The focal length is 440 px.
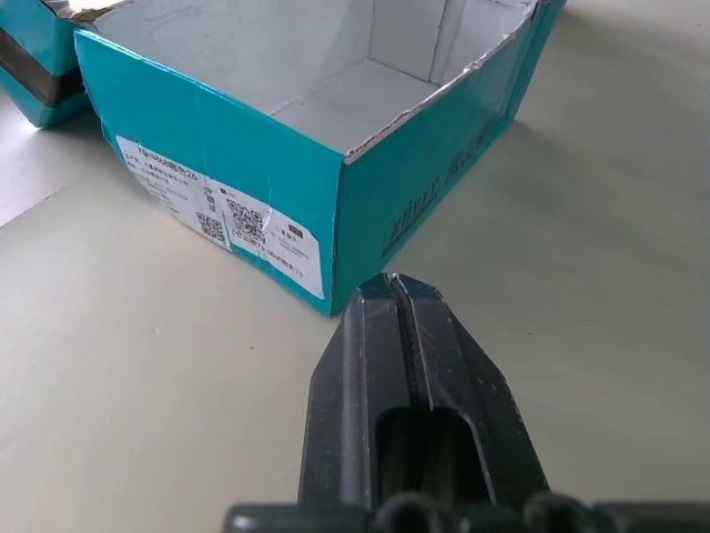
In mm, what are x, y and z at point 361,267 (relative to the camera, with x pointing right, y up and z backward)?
(2, 0, -172)

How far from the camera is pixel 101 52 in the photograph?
0.159 m

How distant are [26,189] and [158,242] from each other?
8.5 cm

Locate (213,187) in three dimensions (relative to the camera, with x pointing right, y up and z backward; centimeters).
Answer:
(-5.5, 3.2, -17.0)

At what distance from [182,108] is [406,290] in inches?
4.38

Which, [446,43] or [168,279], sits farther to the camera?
[446,43]

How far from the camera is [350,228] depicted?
0.144 meters

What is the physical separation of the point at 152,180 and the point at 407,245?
0.404ft

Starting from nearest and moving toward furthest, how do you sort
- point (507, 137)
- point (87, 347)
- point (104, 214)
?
point (87, 347)
point (104, 214)
point (507, 137)

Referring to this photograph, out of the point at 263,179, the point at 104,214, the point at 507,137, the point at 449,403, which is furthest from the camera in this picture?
the point at 507,137

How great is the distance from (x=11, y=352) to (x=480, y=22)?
0.990ft

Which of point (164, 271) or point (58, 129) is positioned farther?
point (58, 129)

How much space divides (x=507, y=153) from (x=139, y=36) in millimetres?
213

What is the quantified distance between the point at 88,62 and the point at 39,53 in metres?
0.052

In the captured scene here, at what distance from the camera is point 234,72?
0.241 metres

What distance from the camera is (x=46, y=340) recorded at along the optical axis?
179mm

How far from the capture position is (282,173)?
0.446 ft

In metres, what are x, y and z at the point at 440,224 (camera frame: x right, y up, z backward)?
(0.045, 0.023, -0.233)

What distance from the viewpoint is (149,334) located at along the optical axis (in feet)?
0.597

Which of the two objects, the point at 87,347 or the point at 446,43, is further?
the point at 446,43

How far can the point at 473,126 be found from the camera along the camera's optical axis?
0.666ft

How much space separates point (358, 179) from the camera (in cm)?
13.0

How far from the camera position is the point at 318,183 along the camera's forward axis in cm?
12.9
